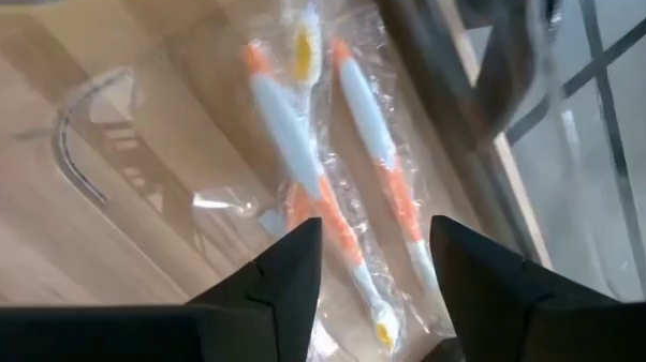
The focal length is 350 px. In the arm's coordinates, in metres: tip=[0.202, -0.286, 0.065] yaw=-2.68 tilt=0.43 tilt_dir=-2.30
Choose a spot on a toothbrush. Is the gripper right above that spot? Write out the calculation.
Toothbrush: at (289, 133)
Going straight down, the gripper lands at: (322, 183)
Gap right in the image ≈ -0.016 m
Gap up in the image ≈ 0.025 m
Image right, in the arm's axes = (cos(yaw), sin(yaw)) = (cos(-2.68), sin(-2.68)) = (-0.895, -0.445)
Image up, in the arm's axes = (-sin(yaw), cos(yaw)) = (0.445, -0.895)
Move = gap right × image right + gap up × image up = -0.016 × (-0.895, -0.445) + 0.025 × (0.445, -0.895) = (0.025, -0.015) m
Goal = tip + move = (0.202, -0.286) + (0.025, -0.015) = (0.227, -0.301) m
Length of the move = √(0.025² + (-0.015)²) = 0.029 m
Lined up (within 0.02 m)? 0.029 ≥ 0.02, so no
